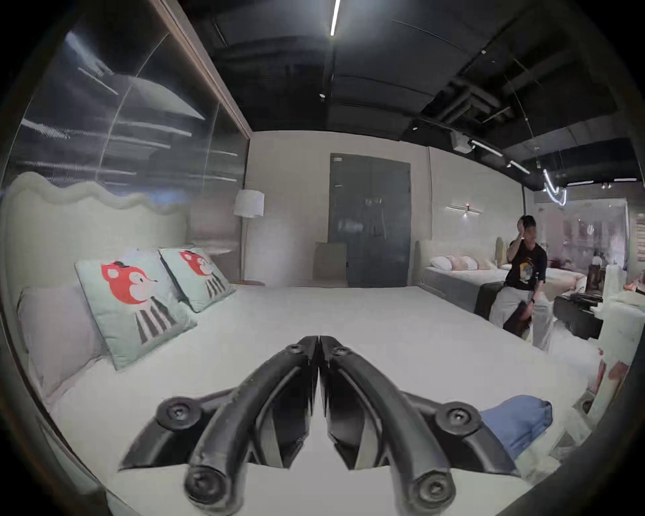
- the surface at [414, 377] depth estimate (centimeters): 43
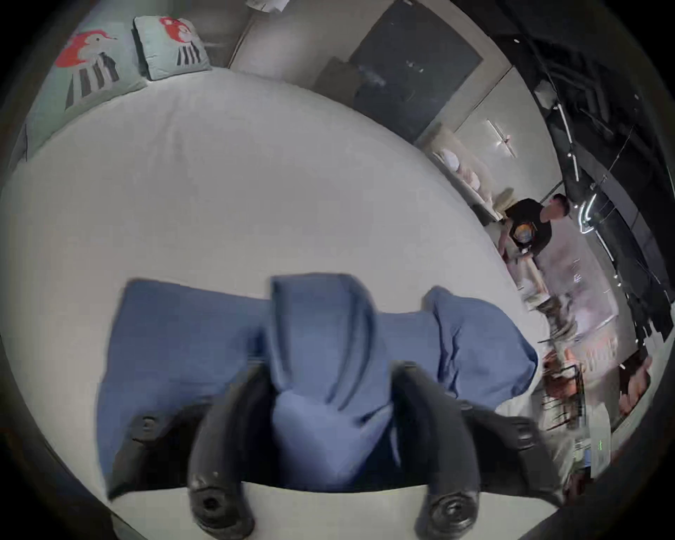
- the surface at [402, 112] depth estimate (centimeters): 212
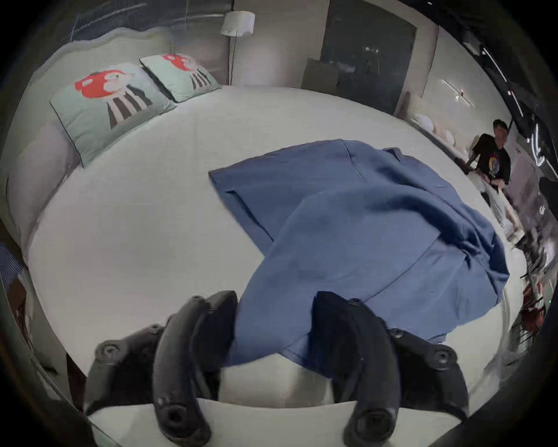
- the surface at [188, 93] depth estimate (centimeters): 56
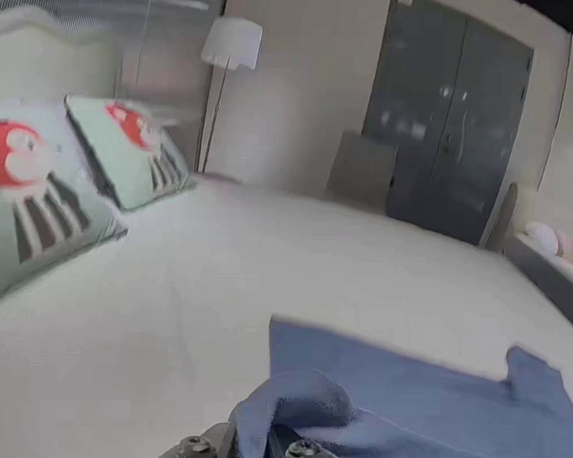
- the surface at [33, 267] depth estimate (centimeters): 43
